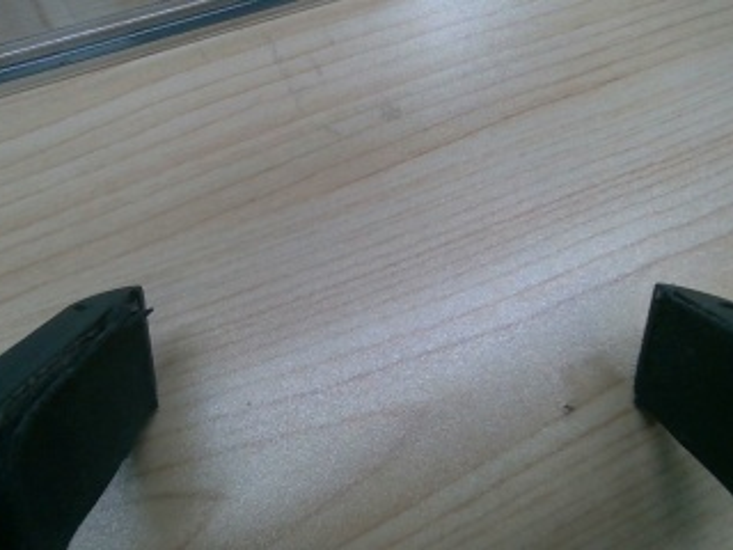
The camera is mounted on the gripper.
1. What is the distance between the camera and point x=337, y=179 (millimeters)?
Depth: 119 millimeters.
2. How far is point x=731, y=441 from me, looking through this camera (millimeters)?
Its depth is about 71 millimeters.
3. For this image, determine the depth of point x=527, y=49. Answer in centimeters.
It's 14.1 centimeters away.
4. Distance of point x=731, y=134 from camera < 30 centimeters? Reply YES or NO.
YES.
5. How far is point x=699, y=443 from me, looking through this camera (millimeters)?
Somewhere near 76 millimeters.
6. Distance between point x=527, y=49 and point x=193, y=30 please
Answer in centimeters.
I get 9.5 centimeters.
